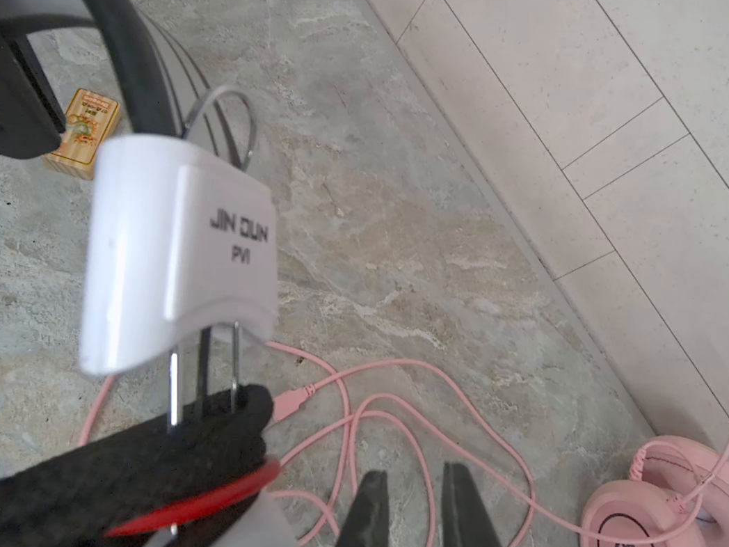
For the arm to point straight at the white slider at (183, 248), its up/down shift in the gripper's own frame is 5 centimeters up.
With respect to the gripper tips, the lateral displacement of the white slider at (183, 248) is 4 centimeters left.
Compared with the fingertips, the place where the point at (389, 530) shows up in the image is lower.
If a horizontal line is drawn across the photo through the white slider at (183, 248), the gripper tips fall below it.
